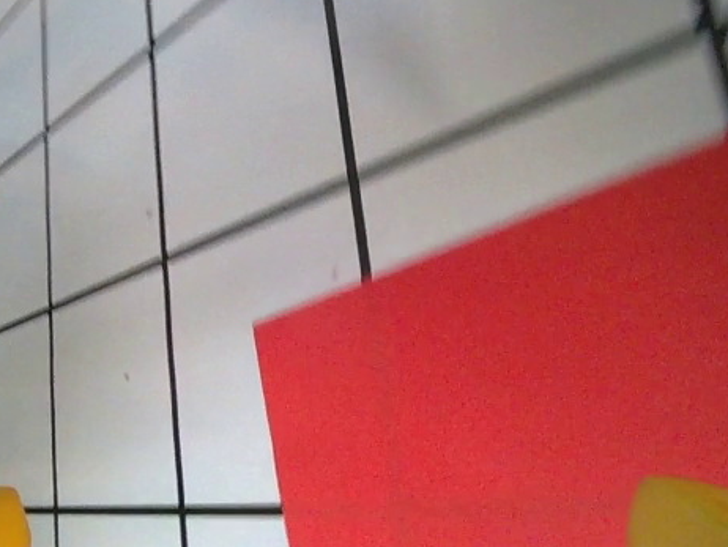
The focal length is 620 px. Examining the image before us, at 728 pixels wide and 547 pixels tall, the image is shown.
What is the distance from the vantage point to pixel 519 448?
6.19 inches

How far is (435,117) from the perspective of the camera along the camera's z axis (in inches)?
7.18

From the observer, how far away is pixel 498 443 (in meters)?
0.160

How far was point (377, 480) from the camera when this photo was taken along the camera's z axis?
18.0 cm

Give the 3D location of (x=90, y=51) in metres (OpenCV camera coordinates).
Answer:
(-0.140, -0.114, 0.309)

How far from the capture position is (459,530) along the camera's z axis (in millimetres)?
164

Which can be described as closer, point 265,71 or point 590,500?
point 590,500

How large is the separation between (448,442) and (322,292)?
62 mm

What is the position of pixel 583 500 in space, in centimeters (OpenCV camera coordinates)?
(5.1, 5.3, 14.7)

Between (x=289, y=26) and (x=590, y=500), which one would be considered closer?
(x=590, y=500)

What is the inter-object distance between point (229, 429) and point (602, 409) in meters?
0.128

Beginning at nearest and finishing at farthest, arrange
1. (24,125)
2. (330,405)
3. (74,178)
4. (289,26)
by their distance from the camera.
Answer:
(330,405), (289,26), (74,178), (24,125)

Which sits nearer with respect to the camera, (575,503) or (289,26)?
(575,503)

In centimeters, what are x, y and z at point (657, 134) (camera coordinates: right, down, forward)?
(6.6, -3.1, 14.7)

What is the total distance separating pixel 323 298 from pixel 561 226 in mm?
77

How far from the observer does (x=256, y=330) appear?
21.7 centimetres

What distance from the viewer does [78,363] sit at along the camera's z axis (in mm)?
286

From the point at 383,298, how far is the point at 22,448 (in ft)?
0.784

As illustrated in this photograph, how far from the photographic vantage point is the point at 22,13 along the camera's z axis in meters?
0.366

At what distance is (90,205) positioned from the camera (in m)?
0.293

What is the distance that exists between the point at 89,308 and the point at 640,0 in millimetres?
249

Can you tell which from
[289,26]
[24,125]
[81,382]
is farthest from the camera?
[24,125]
